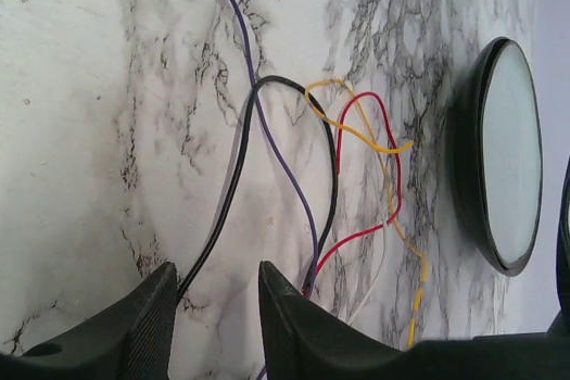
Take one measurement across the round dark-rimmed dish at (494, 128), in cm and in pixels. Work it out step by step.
True size ≈ 18.2 cm
Opposite edges: (486, 45), (504, 273)
Apparent size = √((504 - 486)² + (273 - 45)²) = 229 px
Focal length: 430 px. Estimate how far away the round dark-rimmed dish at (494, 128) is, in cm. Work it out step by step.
Depth = focal length · true size / apparent size = 430 · 18.2 / 229 = 34.2 cm
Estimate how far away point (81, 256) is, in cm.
13.1
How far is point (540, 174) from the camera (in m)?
0.422
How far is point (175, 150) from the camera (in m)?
0.156
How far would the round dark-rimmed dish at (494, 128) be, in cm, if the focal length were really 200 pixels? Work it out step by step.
Depth = focal length · true size / apparent size = 200 · 18.2 / 229 = 15.9 cm
